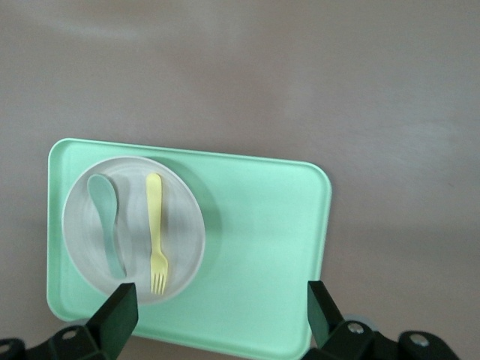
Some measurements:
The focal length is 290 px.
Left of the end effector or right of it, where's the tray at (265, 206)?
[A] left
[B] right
[B] right
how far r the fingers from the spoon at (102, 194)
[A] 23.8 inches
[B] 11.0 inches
[B] 11.0 inches
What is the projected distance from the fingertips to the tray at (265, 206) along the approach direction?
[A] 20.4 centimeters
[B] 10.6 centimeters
[A] 20.4 centimeters
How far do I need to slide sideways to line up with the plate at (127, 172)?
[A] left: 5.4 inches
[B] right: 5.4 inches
[A] left: 5.4 inches
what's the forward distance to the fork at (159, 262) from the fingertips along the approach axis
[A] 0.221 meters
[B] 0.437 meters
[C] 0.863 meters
[A] 0.221 meters
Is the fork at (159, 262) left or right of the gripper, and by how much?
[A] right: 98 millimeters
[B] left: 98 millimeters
[B] left: 98 millimeters
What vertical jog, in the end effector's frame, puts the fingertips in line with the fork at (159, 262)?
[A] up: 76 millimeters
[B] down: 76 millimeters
[B] down: 76 millimeters
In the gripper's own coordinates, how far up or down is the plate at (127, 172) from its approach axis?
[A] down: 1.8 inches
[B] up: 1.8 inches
[B] up: 1.8 inches
